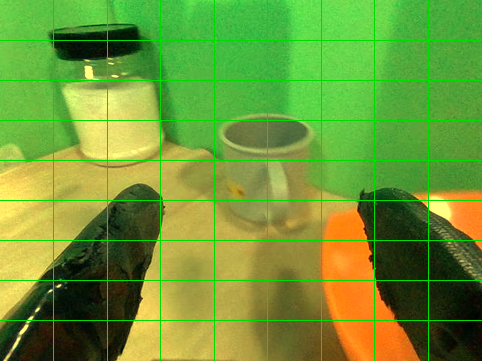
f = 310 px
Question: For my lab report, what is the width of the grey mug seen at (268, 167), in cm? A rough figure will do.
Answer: about 7 cm

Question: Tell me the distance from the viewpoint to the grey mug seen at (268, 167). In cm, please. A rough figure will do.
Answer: about 24 cm

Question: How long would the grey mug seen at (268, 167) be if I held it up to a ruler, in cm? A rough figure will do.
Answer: about 11 cm

